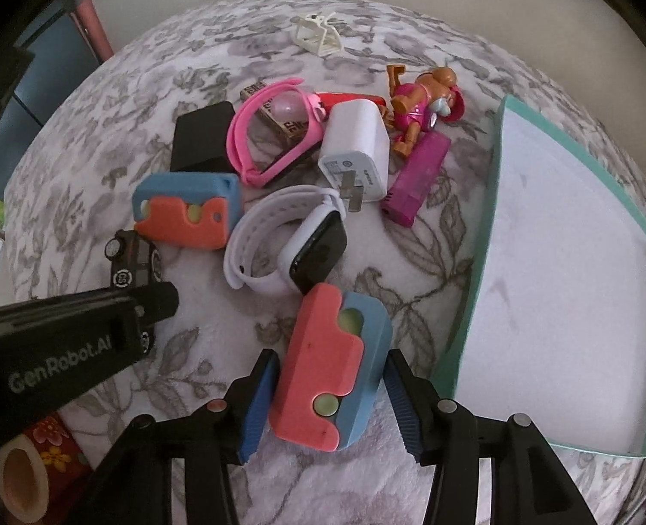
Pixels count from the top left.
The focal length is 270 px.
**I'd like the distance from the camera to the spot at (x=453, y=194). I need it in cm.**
14.6 cm

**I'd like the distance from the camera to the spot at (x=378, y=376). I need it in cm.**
10.1 cm

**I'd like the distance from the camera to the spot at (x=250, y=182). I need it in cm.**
14.2 cm

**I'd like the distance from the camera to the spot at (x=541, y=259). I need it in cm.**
12.6 cm

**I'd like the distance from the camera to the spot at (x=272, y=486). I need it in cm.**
9.6 cm

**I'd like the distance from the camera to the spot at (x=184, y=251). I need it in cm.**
14.0 cm

